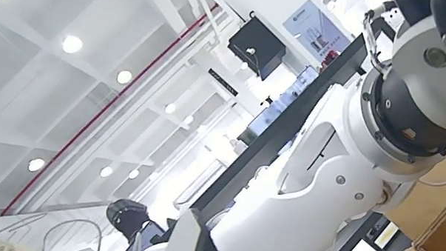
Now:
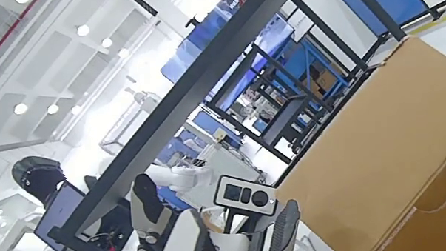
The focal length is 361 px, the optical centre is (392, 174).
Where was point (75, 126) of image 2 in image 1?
[150, 190]
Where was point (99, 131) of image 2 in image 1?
[172, 194]
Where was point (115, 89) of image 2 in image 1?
[190, 159]
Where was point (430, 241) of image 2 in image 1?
out of view
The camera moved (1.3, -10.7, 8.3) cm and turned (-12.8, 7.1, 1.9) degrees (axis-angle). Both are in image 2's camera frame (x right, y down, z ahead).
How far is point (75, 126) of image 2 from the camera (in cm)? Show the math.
Match in image 1: (150, 190)
Lens distortion: too large to triangulate
Depth by eye ≈ 468.1 cm
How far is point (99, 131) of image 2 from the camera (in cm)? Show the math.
Match in image 1: (172, 194)
Lens distortion: too large to triangulate
Depth by eye ≈ 474.7 cm
